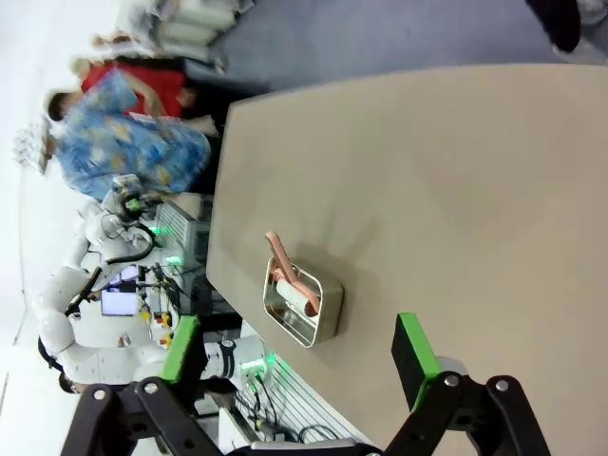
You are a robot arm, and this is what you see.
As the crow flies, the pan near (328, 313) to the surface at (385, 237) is 15.7 cm.
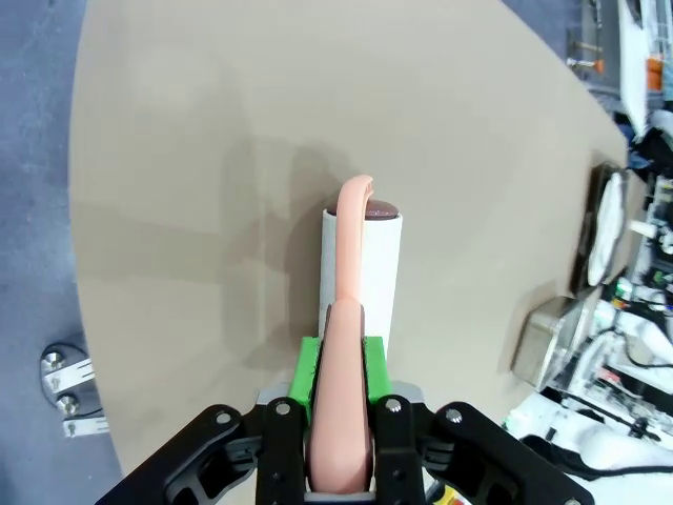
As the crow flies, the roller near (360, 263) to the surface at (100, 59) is 15.0 cm.
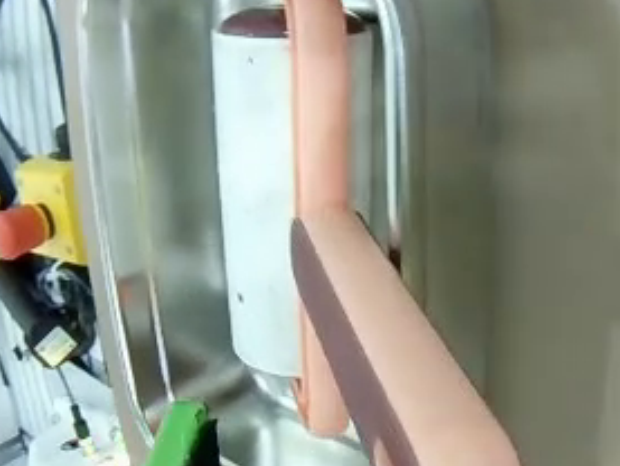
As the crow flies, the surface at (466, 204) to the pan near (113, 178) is 12.1 cm.
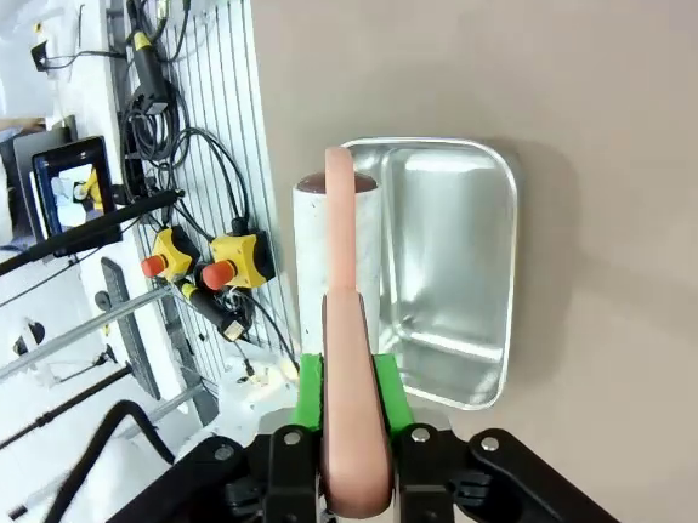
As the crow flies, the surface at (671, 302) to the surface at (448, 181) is 17.7 cm.
